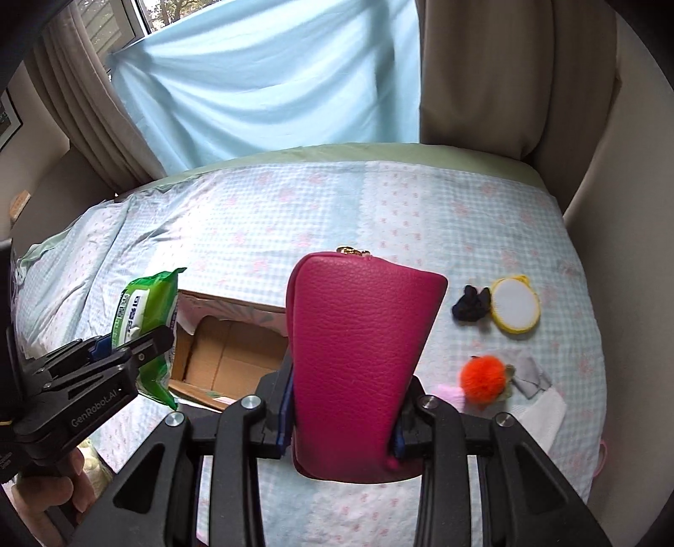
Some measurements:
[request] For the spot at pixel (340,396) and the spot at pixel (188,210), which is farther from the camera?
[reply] That would be the spot at pixel (188,210).
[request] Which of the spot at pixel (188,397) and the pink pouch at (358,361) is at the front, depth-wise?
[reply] The pink pouch at (358,361) sits closer.
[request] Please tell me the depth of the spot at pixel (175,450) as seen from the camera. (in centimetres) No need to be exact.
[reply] 5 cm.
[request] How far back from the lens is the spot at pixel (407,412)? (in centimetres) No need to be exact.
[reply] The depth is 7 cm.
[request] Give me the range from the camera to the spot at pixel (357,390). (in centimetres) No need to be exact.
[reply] About 8 cm.
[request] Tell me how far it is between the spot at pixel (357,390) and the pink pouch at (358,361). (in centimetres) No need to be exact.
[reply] Looks like 1 cm.
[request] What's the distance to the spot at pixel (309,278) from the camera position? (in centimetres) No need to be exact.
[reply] Its depth is about 8 cm.
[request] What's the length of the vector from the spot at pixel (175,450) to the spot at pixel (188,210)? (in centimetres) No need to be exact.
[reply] 82 cm or so.
